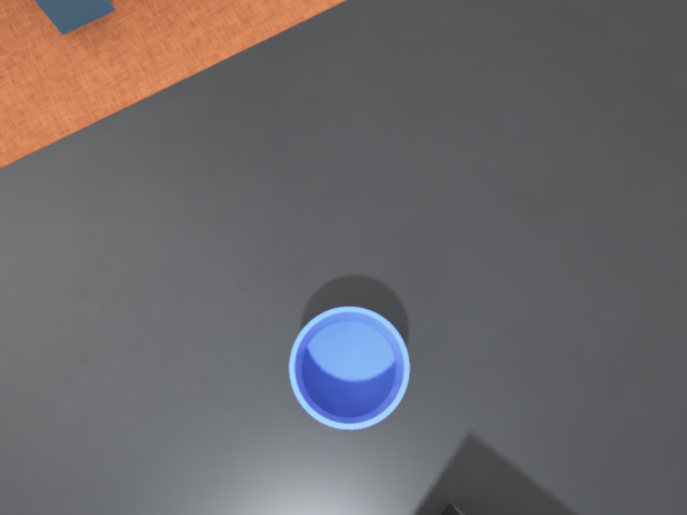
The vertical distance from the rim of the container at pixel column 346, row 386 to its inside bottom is 1.7 inches.
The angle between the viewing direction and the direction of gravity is 14 degrees.
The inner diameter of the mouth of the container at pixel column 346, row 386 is 2.5 inches.
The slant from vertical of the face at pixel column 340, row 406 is 90 degrees.
